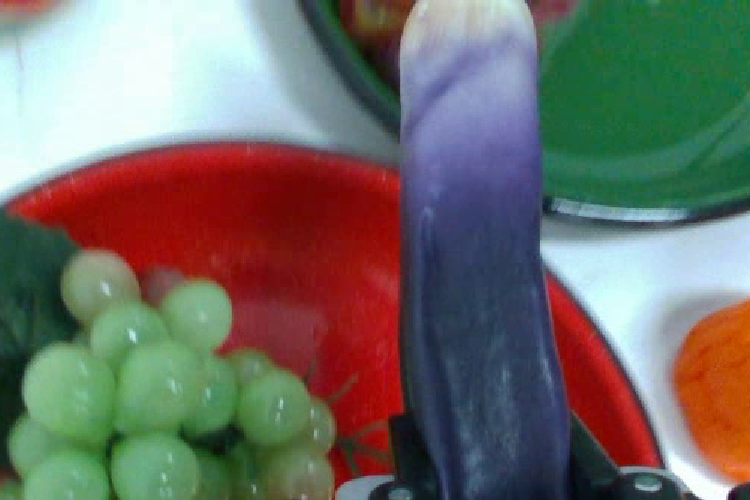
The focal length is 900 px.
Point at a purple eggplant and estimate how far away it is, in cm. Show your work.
Position in the image: (478, 345)
Edge pixels: (403, 308), (545, 295)
Size in pixels = sqrt((545 - 403)^2 + (308 - 295)^2) = 143 px
Actual size ≈ 2.7 cm
Depth = focal length * actual size / size in pixels = 900 * 2.7 / 143 = 17.0 cm
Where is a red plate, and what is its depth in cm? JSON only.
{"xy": [297, 241], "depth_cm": 28.4}
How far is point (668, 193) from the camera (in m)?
0.286
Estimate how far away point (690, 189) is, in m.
0.286
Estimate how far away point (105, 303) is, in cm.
23.0
